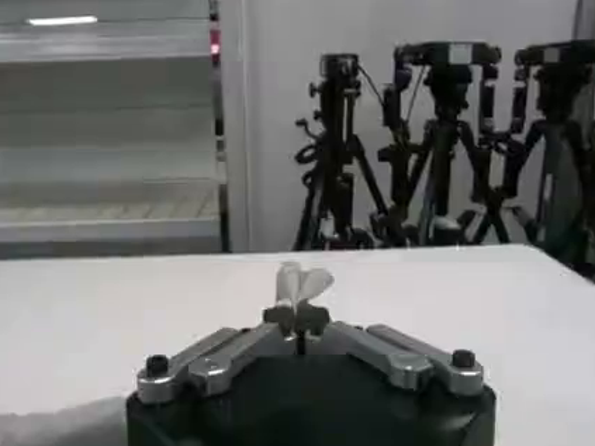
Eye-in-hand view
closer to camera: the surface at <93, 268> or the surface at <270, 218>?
The surface at <93, 268>
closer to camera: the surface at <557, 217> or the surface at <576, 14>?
The surface at <557, 217>
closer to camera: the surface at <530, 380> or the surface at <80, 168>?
The surface at <530, 380>
